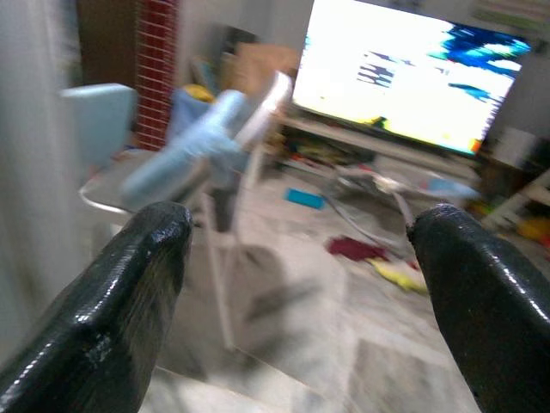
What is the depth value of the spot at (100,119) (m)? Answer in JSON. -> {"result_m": 0.856}
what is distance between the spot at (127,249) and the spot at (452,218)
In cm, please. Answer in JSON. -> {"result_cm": 7.7}
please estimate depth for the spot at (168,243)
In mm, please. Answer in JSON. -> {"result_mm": 78}
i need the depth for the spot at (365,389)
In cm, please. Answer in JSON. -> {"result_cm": 98.3}
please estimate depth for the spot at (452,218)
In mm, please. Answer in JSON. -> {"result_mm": 88}
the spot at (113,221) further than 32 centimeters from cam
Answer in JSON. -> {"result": true}
